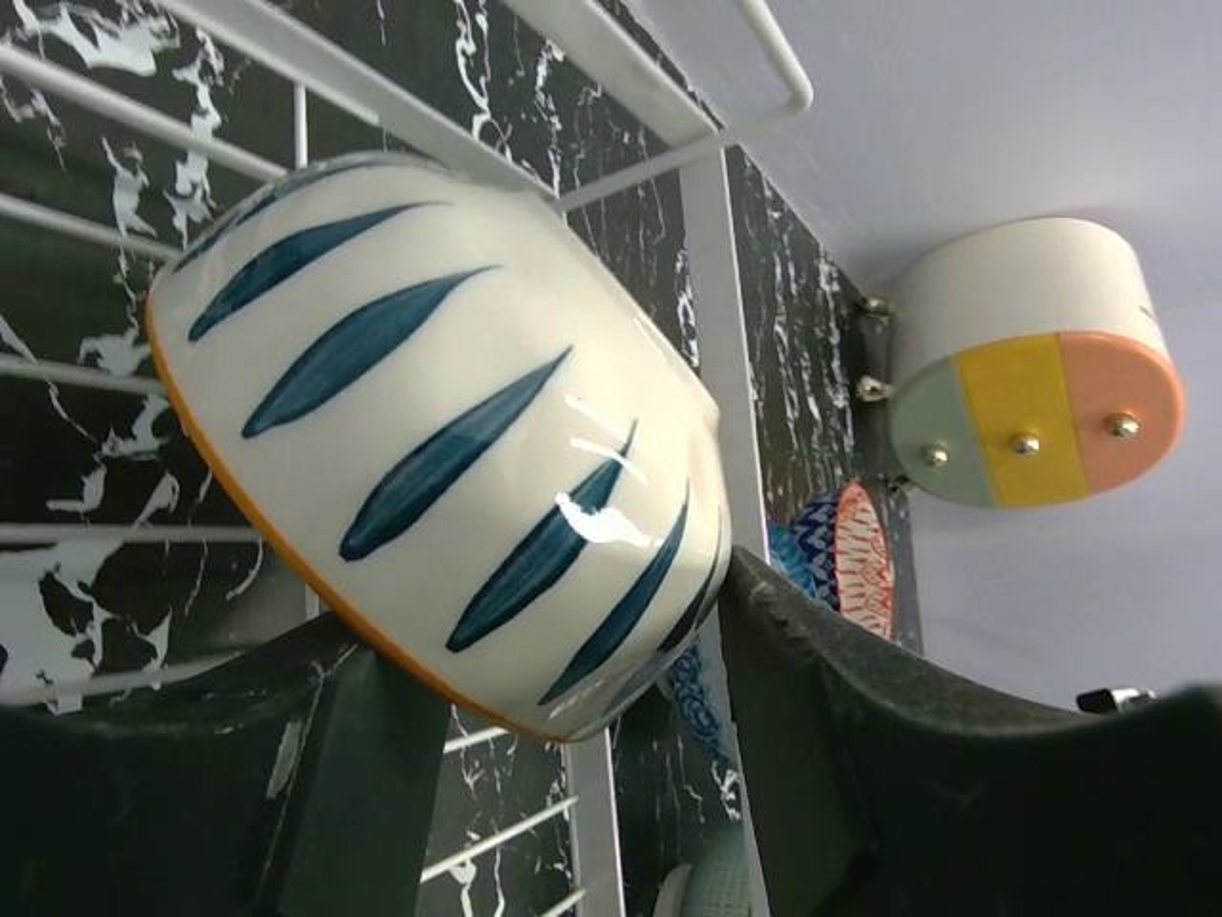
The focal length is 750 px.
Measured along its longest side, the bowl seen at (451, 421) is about 8.9cm.
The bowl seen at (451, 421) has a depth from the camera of 9.0cm.
